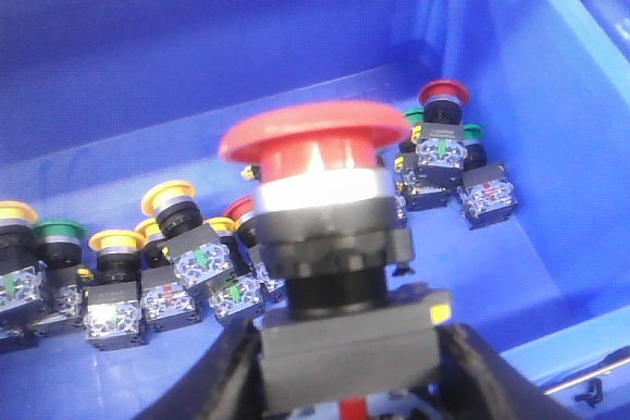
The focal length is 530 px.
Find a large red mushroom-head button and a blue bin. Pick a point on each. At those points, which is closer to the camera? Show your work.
Large red mushroom-head button: at (328, 135), depth ≈ 10.6 cm
Blue bin: at (122, 93), depth ≈ 41.7 cm
Comparison: 10.6 < 41.7
Answer: large red mushroom-head button
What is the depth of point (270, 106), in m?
0.47
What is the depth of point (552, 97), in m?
0.34
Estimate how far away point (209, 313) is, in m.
0.39
